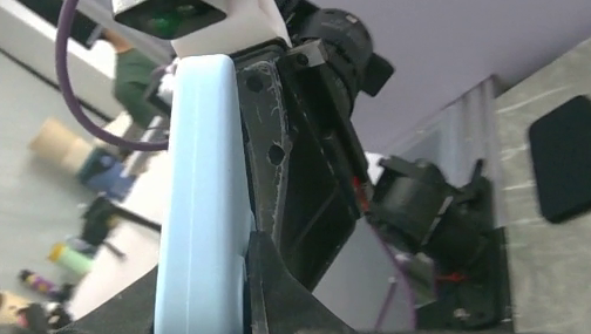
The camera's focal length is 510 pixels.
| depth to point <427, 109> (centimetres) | 83.4 |
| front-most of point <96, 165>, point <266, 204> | point <266, 204> |
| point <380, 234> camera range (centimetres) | 55.4 |
